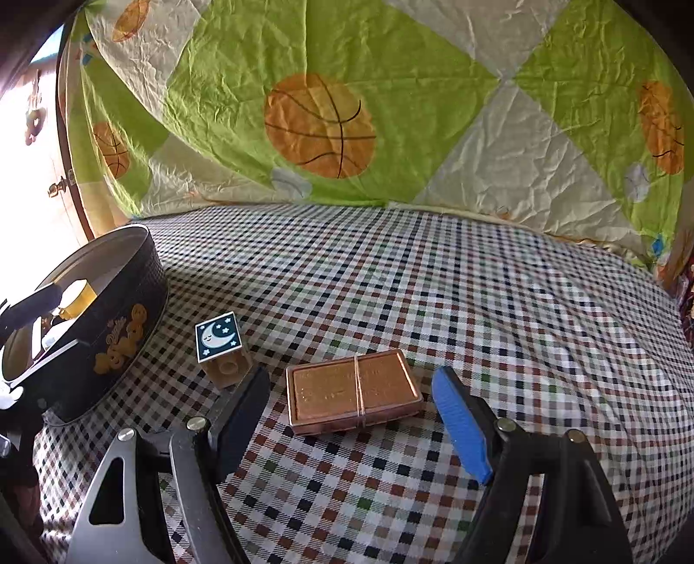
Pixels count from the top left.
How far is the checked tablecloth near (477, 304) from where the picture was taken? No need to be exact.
The depth is 21 cm.
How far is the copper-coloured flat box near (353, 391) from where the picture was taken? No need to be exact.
The depth is 14 cm.
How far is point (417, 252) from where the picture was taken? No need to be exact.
The depth is 28 cm.
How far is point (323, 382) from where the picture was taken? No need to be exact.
The depth is 15 cm.
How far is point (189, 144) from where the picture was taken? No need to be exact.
The depth is 35 cm.
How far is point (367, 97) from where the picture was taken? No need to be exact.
The depth is 26 cm.
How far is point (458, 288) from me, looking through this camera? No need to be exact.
The camera is 23 cm from point (458, 288).
